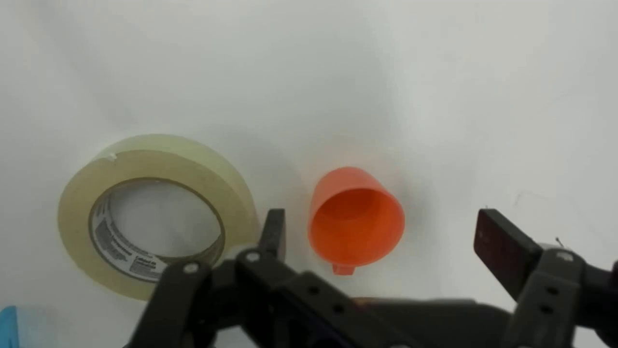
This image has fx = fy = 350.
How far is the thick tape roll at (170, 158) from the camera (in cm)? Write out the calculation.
Physical span ~ 11.6 cm
Opposite edges: (68, 253), (234, 168)
Span in pixels = sqrt((234 - 68)**2 + (253 - 168)**2) = 186 px
Depth = focal length * physical span / span in pixels = 350 * 11.6 / 186 = 21.8 cm
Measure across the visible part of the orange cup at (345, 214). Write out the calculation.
Physical span ~ 6.4 cm
Opposite edges: (317, 183), (383, 256)
Span in pixels = sqrt((383 - 317)**2 + (256 - 183)**2) = 98 px
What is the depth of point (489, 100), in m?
0.23
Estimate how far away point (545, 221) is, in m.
0.28
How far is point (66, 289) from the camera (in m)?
0.27
